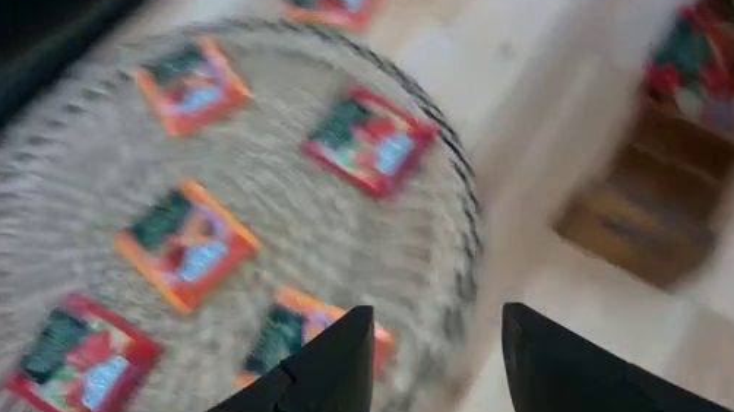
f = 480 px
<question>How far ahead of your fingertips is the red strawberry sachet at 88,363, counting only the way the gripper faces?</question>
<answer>about 0.140 m</answer>
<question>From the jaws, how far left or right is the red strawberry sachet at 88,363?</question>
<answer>left by 0.193 m</answer>
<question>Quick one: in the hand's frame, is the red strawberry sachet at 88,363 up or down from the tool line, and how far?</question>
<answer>down by 0.104 m</answer>
